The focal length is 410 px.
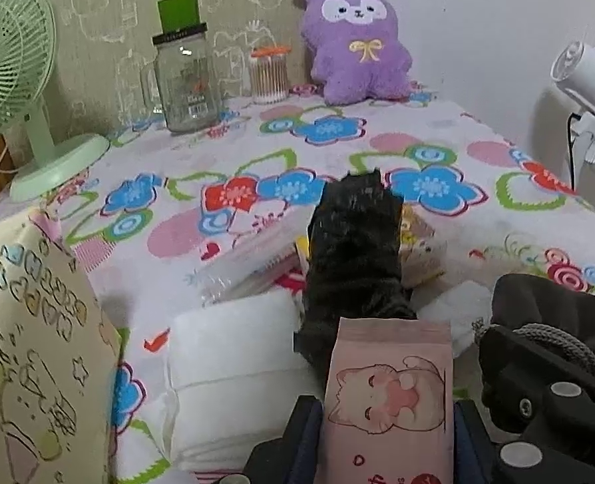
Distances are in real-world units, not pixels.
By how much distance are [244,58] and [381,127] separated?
306 millimetres

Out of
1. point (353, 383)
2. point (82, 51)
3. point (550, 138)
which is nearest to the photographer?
point (353, 383)

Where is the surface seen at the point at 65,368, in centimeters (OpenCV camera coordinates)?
(-10.1, 4.8, 14.8)

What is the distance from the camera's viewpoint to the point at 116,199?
1.313 feet

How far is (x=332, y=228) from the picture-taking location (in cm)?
18.6

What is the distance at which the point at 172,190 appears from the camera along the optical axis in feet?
1.266

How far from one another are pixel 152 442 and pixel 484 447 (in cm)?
15.6

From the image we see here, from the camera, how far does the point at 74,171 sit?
1.652 feet

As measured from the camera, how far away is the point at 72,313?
170 mm

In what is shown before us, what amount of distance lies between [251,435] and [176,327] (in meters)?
0.075

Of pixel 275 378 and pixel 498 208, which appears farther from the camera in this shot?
pixel 498 208

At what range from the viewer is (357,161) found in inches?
14.65

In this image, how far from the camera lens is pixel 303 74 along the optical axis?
0.645 m

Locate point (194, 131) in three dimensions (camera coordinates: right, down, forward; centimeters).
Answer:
(-14.2, -14.9, 52.7)

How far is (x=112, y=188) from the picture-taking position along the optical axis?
429 millimetres

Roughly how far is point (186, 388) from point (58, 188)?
0.450 metres

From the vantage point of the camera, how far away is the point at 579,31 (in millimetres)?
615

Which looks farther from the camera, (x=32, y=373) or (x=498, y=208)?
(x=498, y=208)

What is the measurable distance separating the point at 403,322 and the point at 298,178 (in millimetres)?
243

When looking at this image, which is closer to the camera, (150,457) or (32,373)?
(32,373)

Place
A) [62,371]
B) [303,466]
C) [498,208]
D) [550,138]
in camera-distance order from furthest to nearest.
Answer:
[550,138], [498,208], [62,371], [303,466]

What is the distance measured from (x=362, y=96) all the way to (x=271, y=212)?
288mm

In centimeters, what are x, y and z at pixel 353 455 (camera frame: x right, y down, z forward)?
(1.4, 5.9, 10.2)
